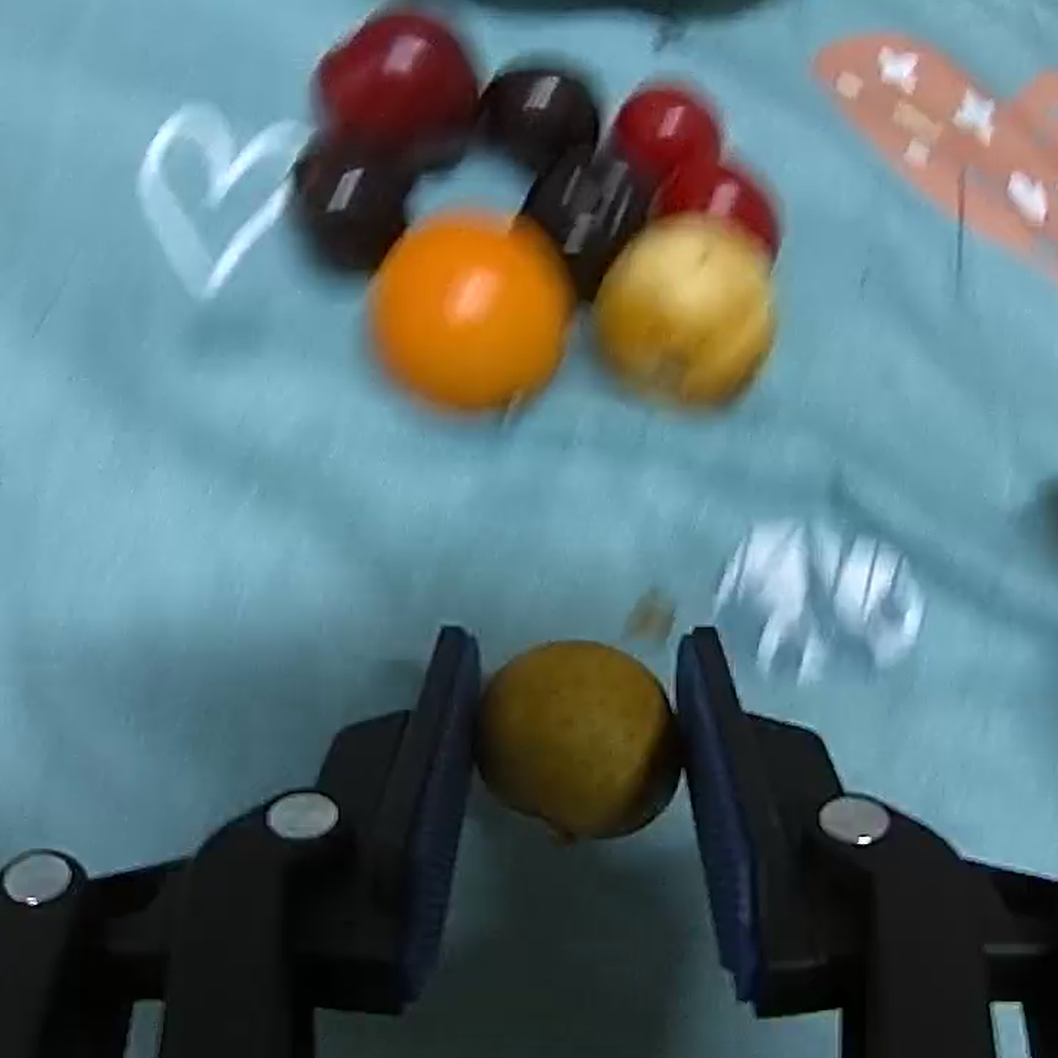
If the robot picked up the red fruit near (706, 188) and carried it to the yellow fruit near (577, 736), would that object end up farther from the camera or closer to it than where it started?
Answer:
closer
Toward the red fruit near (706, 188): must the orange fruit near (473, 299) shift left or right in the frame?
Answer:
right
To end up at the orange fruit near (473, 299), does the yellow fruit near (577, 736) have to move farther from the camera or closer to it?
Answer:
farther
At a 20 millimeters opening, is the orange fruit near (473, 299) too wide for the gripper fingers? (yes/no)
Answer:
yes
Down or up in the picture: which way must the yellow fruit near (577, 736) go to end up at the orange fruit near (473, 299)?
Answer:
up
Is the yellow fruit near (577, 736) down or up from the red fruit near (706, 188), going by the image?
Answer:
down
